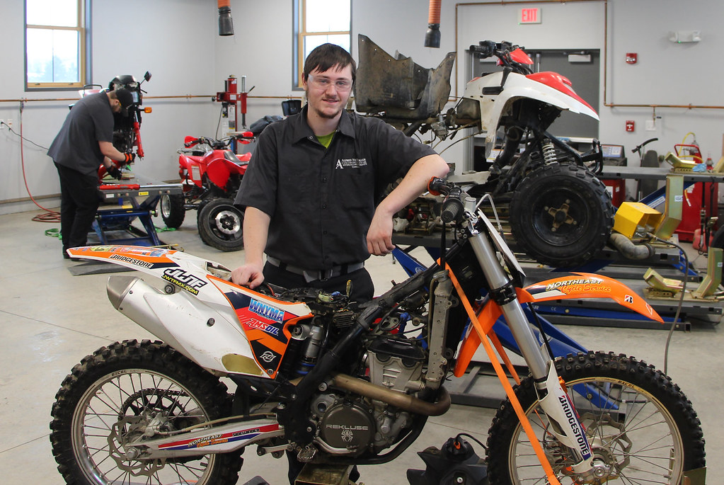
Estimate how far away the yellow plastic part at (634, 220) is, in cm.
461.7
